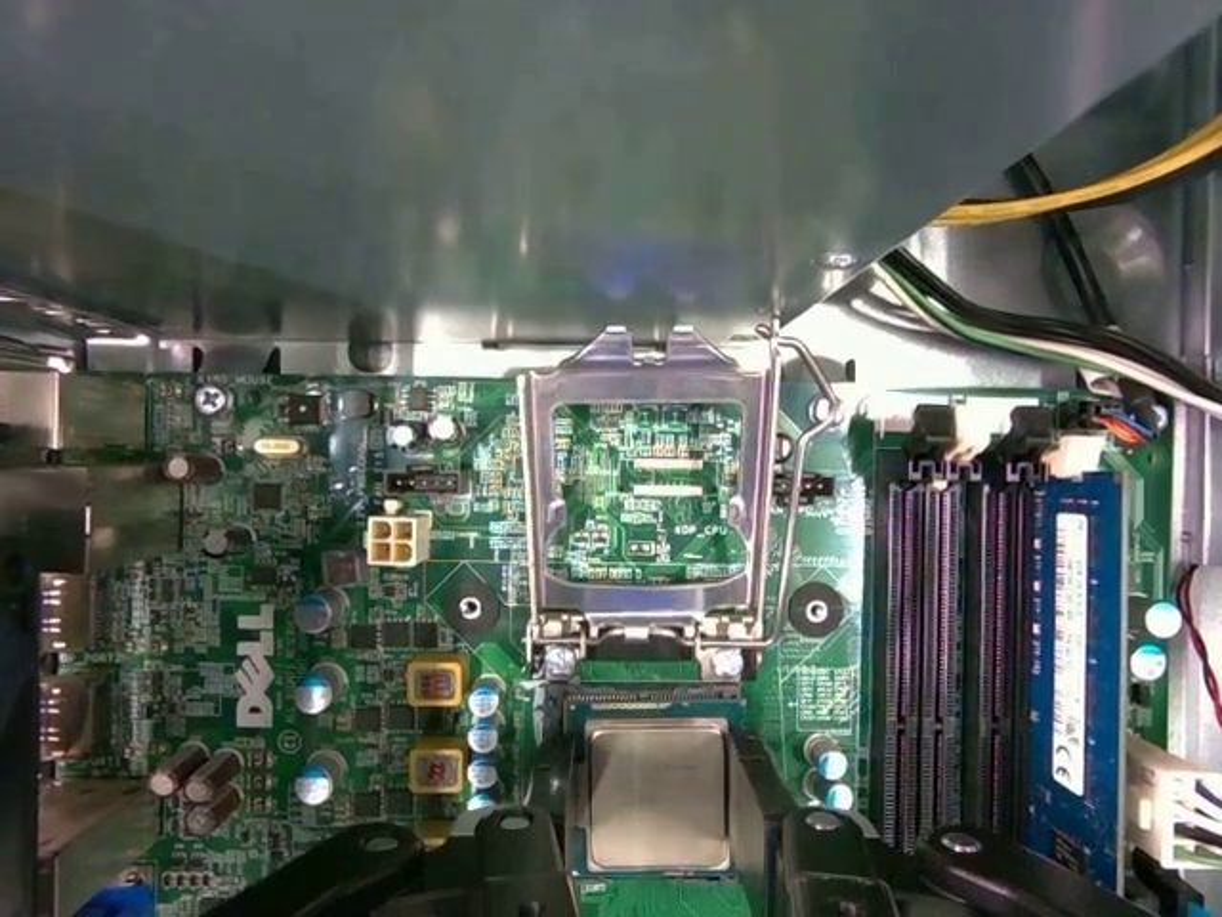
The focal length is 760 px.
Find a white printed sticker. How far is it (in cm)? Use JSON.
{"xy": [1070, 660], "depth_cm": 14.6}
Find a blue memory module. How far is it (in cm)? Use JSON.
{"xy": [1098, 554], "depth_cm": 14.1}
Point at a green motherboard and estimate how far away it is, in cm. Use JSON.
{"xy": [231, 575], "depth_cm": 16.3}
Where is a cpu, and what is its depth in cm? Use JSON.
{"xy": [659, 791], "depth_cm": 15.4}
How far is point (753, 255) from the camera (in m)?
0.098
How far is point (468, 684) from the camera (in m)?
0.163
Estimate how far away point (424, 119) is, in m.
0.060
